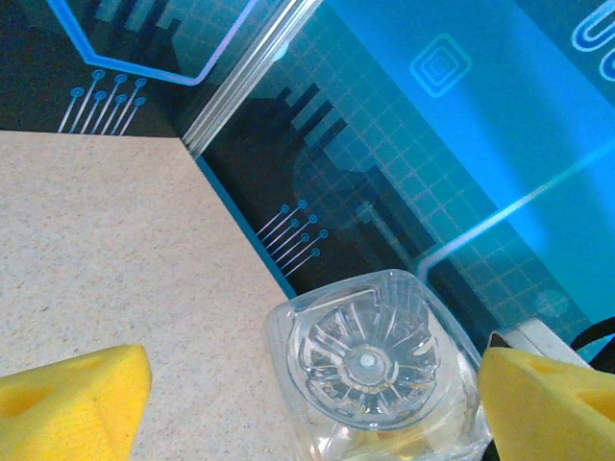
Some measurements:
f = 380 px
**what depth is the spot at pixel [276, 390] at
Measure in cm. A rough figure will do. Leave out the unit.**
60

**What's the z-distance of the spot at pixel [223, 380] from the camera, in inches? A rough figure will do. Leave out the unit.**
21

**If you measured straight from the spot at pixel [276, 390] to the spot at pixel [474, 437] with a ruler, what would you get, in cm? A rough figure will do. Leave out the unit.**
45

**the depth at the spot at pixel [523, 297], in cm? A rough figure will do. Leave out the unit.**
58

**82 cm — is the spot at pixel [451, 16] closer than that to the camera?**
Yes.

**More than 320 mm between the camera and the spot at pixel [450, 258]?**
Yes.

